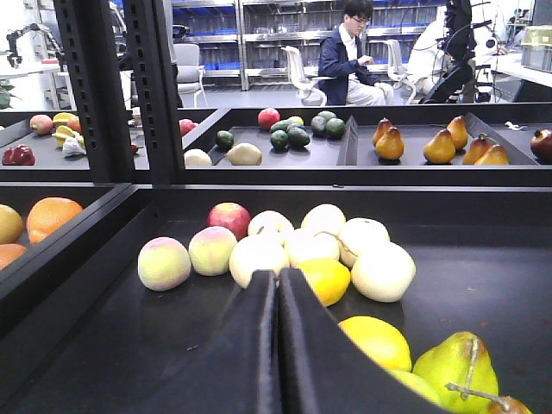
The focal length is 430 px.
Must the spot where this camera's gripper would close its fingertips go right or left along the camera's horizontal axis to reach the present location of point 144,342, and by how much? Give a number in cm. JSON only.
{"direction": "left", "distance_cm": 16.3}

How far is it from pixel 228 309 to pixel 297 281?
1.674ft

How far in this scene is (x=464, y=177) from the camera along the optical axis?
0.873 m

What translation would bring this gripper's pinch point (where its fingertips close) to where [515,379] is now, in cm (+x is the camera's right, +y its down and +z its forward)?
(25.5, 16.7, 33.6)

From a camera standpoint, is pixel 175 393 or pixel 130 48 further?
pixel 130 48

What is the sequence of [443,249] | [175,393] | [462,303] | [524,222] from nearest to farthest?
[175,393] → [462,303] → [443,249] → [524,222]

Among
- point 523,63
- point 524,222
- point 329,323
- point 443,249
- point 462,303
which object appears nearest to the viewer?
point 329,323

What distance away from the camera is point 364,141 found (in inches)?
53.86

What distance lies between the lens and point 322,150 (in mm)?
1293

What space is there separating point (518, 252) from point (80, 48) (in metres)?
0.852

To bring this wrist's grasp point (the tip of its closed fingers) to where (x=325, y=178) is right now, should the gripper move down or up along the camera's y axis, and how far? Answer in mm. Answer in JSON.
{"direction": "up", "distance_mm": 65}

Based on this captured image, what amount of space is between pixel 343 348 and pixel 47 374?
526 mm

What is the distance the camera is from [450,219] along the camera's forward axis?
2.619 feet

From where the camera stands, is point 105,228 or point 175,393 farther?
point 105,228

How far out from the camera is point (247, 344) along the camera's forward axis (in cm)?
7.8

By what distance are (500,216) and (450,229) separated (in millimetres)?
92

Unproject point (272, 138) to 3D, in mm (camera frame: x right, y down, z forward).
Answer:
(-5, -170, 1295)

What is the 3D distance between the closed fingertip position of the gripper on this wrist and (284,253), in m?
0.498

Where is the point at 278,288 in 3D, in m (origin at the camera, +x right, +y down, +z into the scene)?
(0.001, 0.023, 0.104)

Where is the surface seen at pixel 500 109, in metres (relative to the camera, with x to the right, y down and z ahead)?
(0.778, -0.291, 1.480)

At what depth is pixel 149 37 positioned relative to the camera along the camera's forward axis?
0.783 metres

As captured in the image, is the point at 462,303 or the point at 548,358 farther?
the point at 462,303

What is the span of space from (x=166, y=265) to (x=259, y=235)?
0.460 ft

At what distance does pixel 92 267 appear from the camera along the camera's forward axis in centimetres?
65.7

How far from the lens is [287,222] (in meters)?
0.709

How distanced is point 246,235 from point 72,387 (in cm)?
35.6

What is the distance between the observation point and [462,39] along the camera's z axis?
2.195 metres
